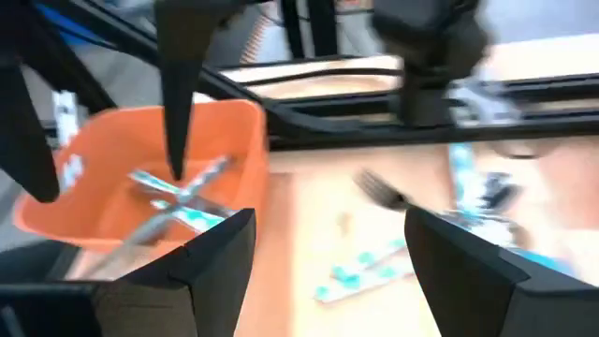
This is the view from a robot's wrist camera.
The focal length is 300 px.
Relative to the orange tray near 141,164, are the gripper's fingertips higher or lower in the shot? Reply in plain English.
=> In the shot, the gripper's fingertips appear lower than the orange tray near 141,164.
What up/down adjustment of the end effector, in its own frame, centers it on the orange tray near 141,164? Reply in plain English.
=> The gripper should go 60 millimeters down.
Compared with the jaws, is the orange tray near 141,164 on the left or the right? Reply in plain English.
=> Left, that's it.
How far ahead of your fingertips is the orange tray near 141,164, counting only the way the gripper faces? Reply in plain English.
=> Roughly 229 millimeters ahead of the tips.
